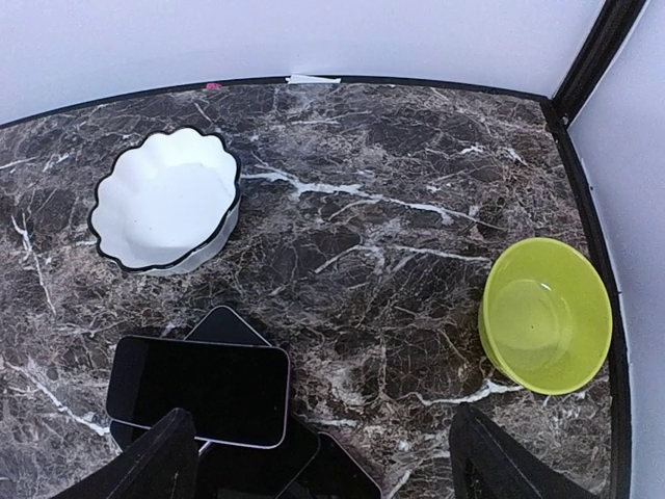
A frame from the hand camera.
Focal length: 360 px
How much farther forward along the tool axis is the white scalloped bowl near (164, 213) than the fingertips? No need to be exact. About 9 inches
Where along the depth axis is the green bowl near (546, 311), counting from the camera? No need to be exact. About 10 inches
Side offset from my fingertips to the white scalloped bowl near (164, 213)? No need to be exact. Left: 6 inches
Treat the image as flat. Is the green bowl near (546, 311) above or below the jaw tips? Above
